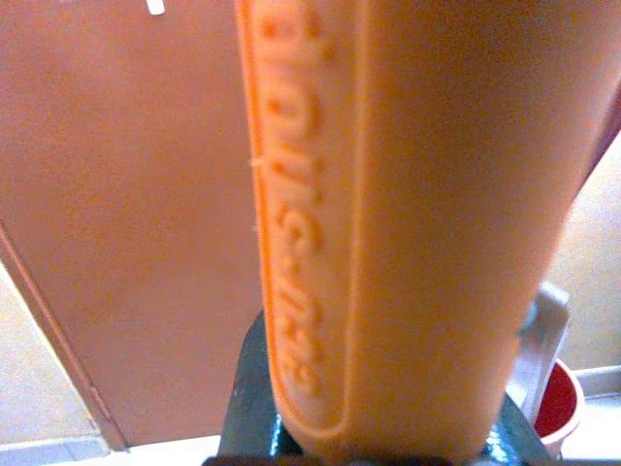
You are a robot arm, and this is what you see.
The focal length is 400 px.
[request] Depth of the point at (67, 100) from the viewer in cm?
[reply] 60.0cm
[request] Is the point at (16, 244) at a shallower depth than the point at (117, 54)? True or false?
[reply] false
[request] How much distance lies between the point at (323, 51) and the point at (58, 112), point to point in cm?
[reply] 71.1cm
[request] How much distance separates the camera from the point at (289, 166) in cm?
[reply] 5.6cm
[request] Given 7.4cm, is the point at (323, 51) nearer the camera than that? True or false?
[reply] true
[request] How far does the camera sit from the point at (184, 87) in cm?
[reply] 59.9cm
[request] Find the distance between the point at (184, 87) and the point at (67, 100). Report lengths in cm.
[reply] 18.3cm
[request] Guess how far the point at (58, 112) is from the lens. Report lengths in cm.
[reply] 60.8cm
